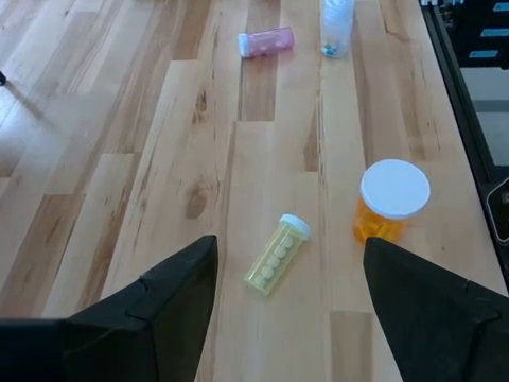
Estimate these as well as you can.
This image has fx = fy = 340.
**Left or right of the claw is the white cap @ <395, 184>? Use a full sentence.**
With respect to the fingers, the white cap @ <395, 184> is located on the right.

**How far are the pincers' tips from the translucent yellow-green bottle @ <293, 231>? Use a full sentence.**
From the fingertips, the distance to the translucent yellow-green bottle @ <293, 231> comes to 18.3 centimetres.

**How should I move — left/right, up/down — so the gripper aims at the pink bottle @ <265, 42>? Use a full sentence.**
Relative to where the gripper currently aims, the pink bottle @ <265, 42> lies 1.2 centimetres left and 8.5 centimetres up.

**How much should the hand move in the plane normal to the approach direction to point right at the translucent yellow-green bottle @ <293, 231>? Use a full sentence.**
Aligning the claw with the translucent yellow-green bottle @ <293, 231> in the gripper frame takes 1.2 centimetres right and 7.5 centimetres down.

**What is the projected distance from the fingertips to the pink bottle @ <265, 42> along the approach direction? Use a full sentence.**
The gripper's remaining advance to be level with the pink bottle @ <265, 42> is 34.3 centimetres.

